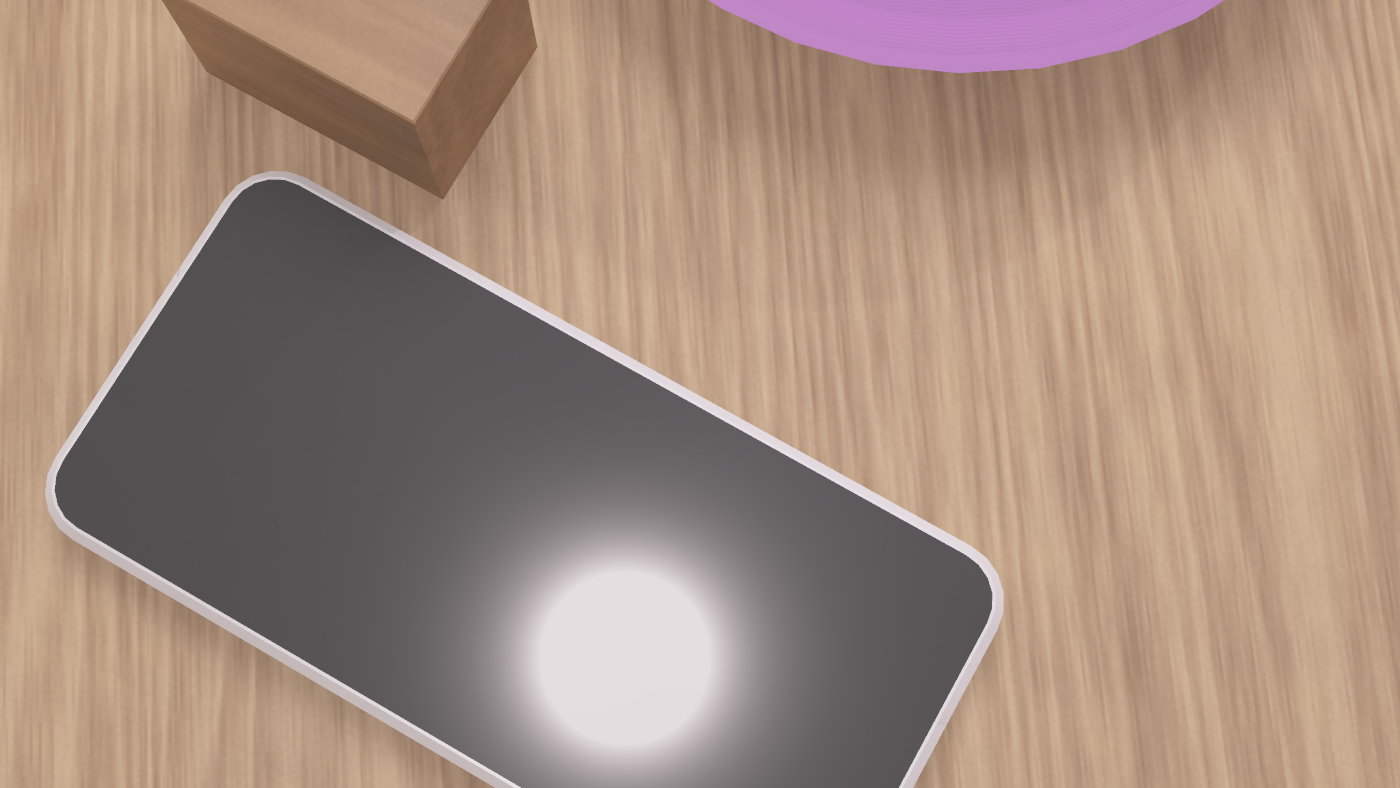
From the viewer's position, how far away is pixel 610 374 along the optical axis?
1.053 feet

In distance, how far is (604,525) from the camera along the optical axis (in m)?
0.315

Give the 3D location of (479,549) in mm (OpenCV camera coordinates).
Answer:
(-35, 24, 314)

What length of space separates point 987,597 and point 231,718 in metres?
0.121

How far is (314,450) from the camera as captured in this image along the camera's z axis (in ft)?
1.043

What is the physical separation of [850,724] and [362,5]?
13.3cm

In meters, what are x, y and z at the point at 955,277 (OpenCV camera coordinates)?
(0.043, -0.019, 0.333)

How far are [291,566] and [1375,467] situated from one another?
0.576ft

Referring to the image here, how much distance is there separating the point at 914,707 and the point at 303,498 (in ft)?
0.333

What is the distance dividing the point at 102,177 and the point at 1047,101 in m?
0.161

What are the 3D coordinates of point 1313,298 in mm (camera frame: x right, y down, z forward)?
(102, -16, 332)

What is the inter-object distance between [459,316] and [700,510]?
1.98 inches

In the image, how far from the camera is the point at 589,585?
0.313 metres

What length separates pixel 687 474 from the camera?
1.040 feet

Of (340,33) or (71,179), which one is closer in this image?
(340,33)

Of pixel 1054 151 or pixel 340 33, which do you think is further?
pixel 1054 151

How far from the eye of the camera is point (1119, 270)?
1.094 ft

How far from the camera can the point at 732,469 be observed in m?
0.317

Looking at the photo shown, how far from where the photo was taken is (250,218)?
327 millimetres

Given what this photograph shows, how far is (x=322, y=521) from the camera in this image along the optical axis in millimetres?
315

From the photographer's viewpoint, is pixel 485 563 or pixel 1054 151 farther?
pixel 1054 151
